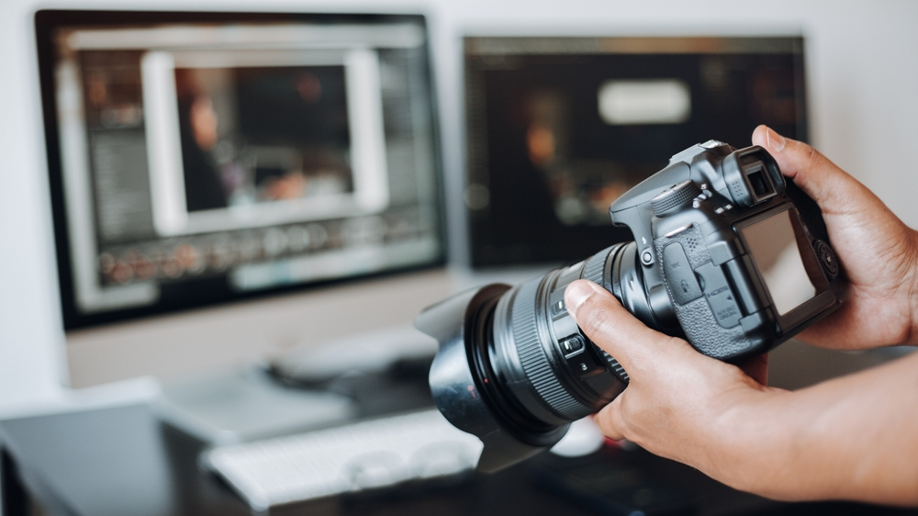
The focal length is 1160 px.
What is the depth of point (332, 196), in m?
0.94
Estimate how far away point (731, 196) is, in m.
0.57
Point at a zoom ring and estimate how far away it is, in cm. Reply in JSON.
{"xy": [539, 357], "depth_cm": 63.2}
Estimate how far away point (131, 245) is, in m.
0.86
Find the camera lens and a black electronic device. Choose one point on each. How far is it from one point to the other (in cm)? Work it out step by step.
Camera lens: at (529, 356), depth ≈ 63.6 cm
Black electronic device: at (654, 280), depth ≈ 58.9 cm
Offset across the image ≈ 7.4 cm
Depth offset = 63.6 - 58.9 = 4.7 cm
Distance = sqrt(offset across the image^2 + depth offset^2) = sqrt(7.4^2 + 4.7^2) = 8.8 cm
